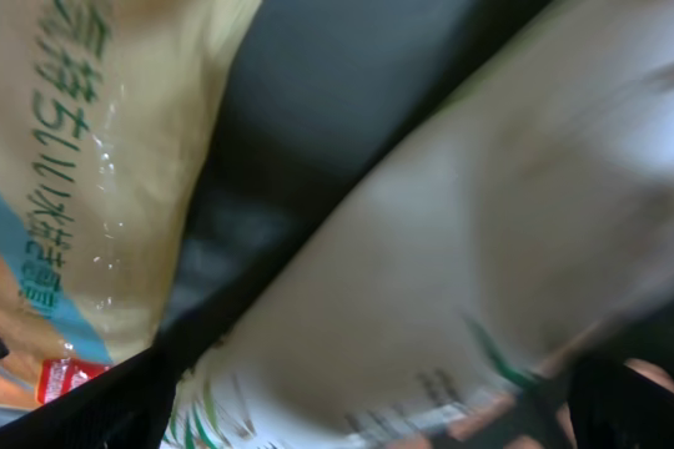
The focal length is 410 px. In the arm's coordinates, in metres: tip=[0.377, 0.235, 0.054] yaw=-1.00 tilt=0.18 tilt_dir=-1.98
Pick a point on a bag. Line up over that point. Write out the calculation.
Bag: at (92, 173)
Where the gripper would land: (360, 369)
Error right in the picture ≈ -0.046 m
Error up in the picture ≈ 0.049 m
Picture right, in the arm's axes = (cos(yaw), sin(yaw)) = (cos(-1.00), sin(-1.00)) = (0.540, -0.841)
Picture up, in the arm's axes = (-sin(yaw), cos(yaw)) = (0.841, 0.540)
Move = error right * picture right + error up * picture up = -0.046 * (0.540, -0.841) + 0.049 * (0.841, 0.540) = (0.016, 0.065) m
Goal = tip + move = (0.377, 0.235) + (0.016, 0.065) = (0.393, 0.300) m
Length of the move = sqrt(0.016^2 + 0.065^2) = 0.067 m
Lined up before the move (within 0.02 m)? 0.067 >= 0.02, so no
